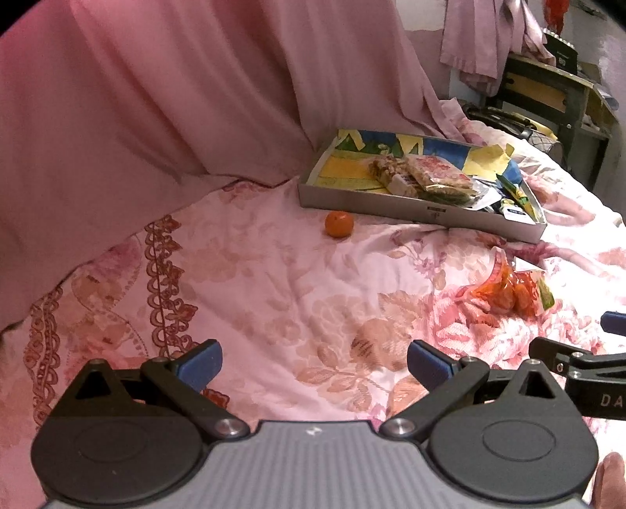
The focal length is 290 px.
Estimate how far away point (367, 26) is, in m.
0.402
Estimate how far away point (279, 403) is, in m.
0.200
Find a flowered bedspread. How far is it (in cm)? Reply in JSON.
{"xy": [273, 282], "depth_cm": 28.6}
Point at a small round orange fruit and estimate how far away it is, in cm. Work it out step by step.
Position in the image: (339, 223)
Edge pixels: (324, 223), (353, 227)
Apparent size = sqrt((353 - 324)^2 + (227 - 223)^2) = 29 px
Physical size ≈ 3.5 cm
Distance from the camera = focal length * physical size / apparent size = 290 * 3.5 / 29 = 35.0 cm
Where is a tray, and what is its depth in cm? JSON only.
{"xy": [363, 203], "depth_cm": 36.2}
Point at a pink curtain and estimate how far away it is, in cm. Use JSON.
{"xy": [156, 98], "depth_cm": 31.7}
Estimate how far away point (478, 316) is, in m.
0.258
